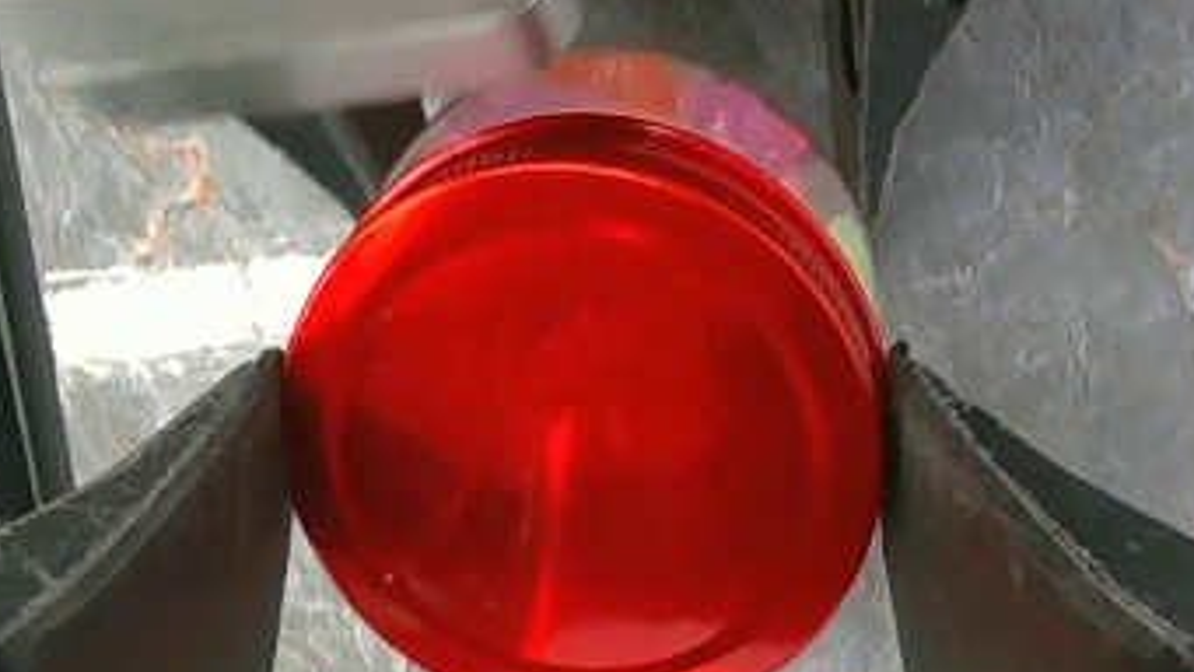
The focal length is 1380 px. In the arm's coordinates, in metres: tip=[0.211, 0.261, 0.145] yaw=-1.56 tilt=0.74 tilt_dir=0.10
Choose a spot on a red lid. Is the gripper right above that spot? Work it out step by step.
Red lid: pixel (565, 491)
Going straight down, the gripper lands at: (592, 404)
Gap right in the image ~ -0.002 m
Gap up in the image ~ -0.007 m
Image right, in the arm's axes = (cos(yaw), sin(yaw)) = (cos(-1.56), sin(-1.56)) = (0.011, -1.000)
Image up, in the arm's axes = (-sin(yaw), cos(yaw)) = (1.000, 0.011)
Move = gap right * image right + gap up * image up = -0.002 * (0.011, -1.000) + (-0.007) * (1.000, 0.011) = (-0.007, 0.002) m
Target = tip + move = (0.211, 0.261) + (-0.007, 0.002) = (0.204, 0.263) m
Length of the move = sqrt((-0.007)**2 + 0.002**2) = 0.007 m
Lined up (within 0.02 m)? 0.007 < 0.02, so yes
